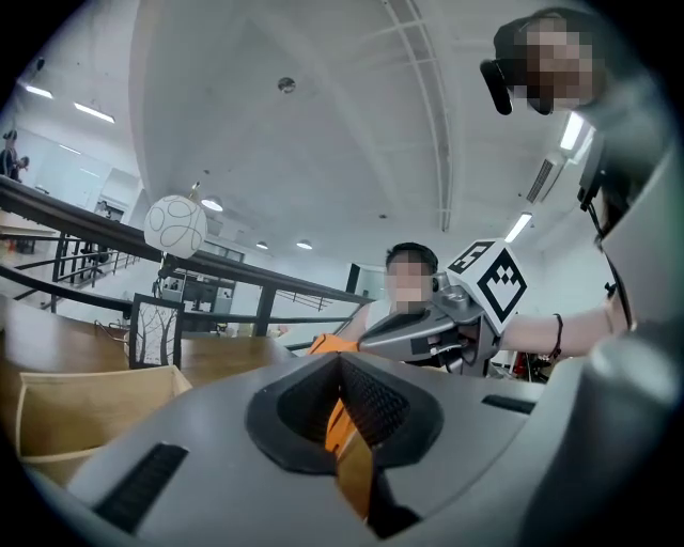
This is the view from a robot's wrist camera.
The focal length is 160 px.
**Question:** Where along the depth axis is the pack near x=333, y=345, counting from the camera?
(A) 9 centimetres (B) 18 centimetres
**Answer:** (B)

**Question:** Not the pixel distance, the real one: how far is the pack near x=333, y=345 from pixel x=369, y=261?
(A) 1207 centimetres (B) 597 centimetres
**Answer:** (B)

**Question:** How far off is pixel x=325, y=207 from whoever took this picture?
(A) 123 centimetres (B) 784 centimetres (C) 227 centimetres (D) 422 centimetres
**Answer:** (D)

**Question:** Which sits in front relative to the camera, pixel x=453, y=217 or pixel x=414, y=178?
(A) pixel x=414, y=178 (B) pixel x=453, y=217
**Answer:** (A)

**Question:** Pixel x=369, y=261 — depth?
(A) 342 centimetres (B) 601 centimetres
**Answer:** (B)

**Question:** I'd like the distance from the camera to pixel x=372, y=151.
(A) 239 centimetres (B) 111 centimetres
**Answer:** (A)

